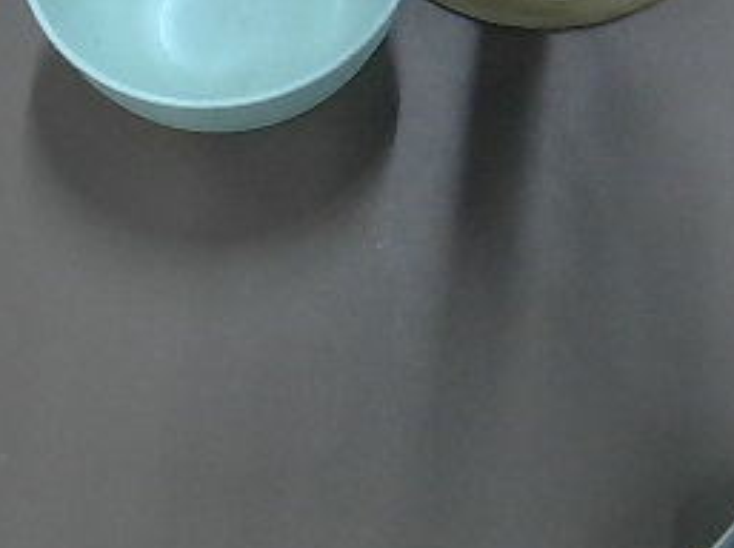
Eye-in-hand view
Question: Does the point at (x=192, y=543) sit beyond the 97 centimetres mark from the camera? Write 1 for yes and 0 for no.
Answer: 0

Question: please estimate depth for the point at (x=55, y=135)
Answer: 0.485 metres.

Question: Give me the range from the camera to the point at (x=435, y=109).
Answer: 0.485 metres.

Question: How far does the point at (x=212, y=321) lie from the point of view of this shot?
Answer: 0.457 metres.

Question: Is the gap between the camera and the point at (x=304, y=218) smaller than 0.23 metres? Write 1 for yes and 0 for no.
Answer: 0

